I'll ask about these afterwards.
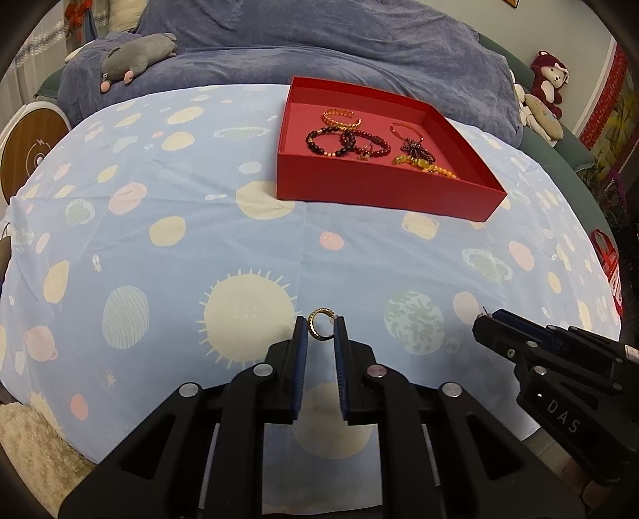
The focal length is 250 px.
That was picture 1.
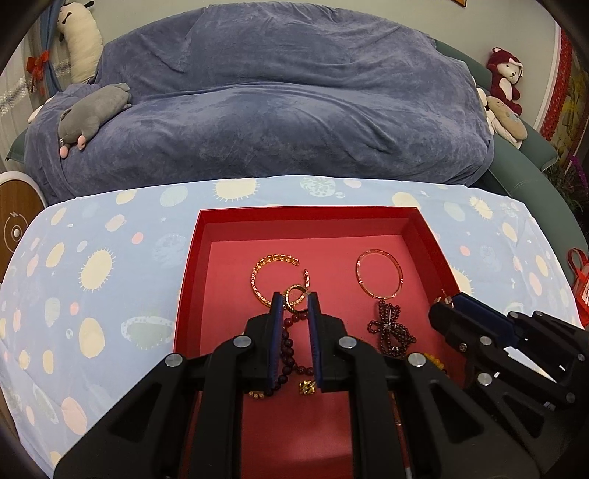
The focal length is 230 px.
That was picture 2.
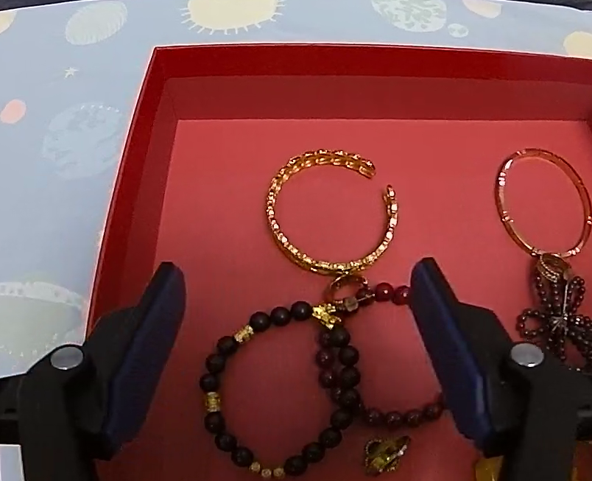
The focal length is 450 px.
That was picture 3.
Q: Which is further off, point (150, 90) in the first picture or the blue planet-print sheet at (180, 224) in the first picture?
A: point (150, 90) in the first picture
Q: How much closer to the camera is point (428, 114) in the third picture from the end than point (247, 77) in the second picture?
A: 18.6 in
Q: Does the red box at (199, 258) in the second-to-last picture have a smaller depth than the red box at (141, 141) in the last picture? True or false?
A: false
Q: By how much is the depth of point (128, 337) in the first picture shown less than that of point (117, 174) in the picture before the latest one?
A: 19.0 in
